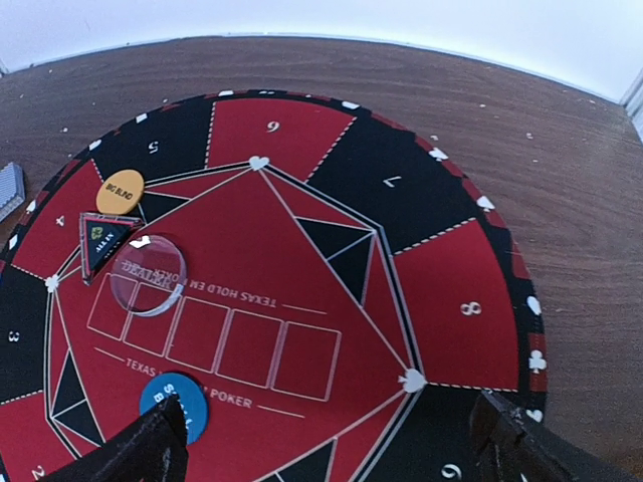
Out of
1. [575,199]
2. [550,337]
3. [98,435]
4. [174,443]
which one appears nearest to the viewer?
[174,443]

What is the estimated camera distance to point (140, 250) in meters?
0.235

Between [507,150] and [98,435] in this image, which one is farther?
[507,150]

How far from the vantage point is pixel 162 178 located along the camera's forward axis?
0.269 metres

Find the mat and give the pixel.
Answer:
(443,201)

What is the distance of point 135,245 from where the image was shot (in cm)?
23.8

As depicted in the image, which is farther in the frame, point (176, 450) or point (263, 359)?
point (263, 359)

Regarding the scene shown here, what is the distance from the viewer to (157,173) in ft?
0.891

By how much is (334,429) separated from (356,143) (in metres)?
0.222

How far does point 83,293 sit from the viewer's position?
220mm

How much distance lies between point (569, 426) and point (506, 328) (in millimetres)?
93

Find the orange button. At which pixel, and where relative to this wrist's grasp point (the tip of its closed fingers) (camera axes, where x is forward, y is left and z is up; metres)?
(121,191), offset (0.167, 0.181, 0.096)

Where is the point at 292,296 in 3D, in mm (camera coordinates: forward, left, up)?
(223, 22, -39)

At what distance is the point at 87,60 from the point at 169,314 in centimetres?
44.6

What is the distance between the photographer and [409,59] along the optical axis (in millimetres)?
353

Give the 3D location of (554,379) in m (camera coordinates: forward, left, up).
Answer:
(0.193, -0.164, -0.101)

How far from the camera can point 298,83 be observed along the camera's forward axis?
1.074ft

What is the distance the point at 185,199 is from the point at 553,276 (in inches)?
11.91

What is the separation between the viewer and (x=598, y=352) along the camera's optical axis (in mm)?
200
